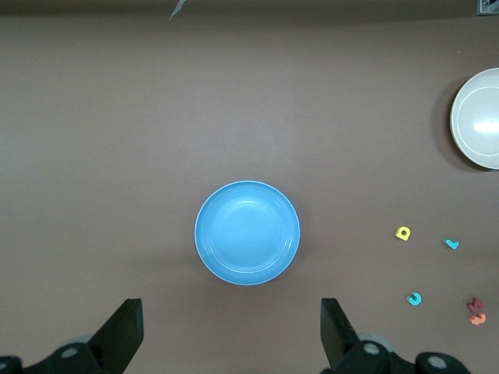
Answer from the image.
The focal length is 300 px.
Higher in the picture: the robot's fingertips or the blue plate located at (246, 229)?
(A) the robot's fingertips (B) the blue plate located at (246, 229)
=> B
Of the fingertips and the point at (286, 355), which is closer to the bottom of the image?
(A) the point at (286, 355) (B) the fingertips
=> A
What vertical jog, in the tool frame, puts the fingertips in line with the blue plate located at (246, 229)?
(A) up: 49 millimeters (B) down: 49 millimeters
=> B
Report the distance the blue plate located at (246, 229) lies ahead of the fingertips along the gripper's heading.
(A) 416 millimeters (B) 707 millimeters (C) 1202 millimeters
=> A
